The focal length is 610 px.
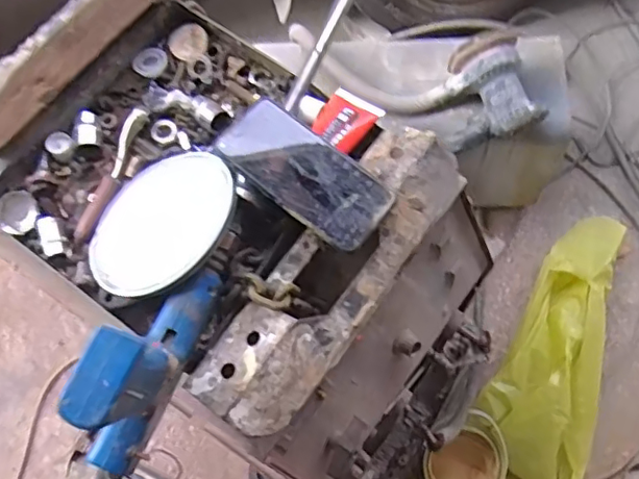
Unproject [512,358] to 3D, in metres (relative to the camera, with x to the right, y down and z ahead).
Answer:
(0.425, 0.263, 1.314)

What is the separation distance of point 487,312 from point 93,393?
118.1cm

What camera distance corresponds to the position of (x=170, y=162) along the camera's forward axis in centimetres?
59.7

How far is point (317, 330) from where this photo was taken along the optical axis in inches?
20.61

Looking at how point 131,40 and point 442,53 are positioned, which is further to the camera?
point 442,53

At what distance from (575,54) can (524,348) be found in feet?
2.806

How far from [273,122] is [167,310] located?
0.635 feet

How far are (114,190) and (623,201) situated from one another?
1.303 meters

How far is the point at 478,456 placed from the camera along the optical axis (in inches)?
49.72

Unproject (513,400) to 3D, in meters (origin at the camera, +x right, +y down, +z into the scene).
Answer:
(0.415, 0.345, 1.278)

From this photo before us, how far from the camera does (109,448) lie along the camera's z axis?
47.3 centimetres

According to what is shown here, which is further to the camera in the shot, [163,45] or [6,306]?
[6,306]

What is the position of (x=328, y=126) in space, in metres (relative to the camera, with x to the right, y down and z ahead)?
(0.009, -0.110, 0.593)

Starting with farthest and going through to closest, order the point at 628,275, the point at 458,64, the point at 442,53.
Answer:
the point at 628,275
the point at 442,53
the point at 458,64

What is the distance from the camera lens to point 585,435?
1258mm

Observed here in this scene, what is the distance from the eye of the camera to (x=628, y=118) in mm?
1561

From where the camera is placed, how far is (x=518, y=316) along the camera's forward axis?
1420 mm

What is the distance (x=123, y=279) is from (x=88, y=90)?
0.224 m

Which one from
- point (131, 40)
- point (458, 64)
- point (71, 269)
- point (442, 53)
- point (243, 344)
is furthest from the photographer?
point (442, 53)

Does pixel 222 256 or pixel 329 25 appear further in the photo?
pixel 329 25

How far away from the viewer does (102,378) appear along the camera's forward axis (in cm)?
38.0

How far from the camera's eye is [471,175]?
1.290m

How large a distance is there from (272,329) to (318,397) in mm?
127
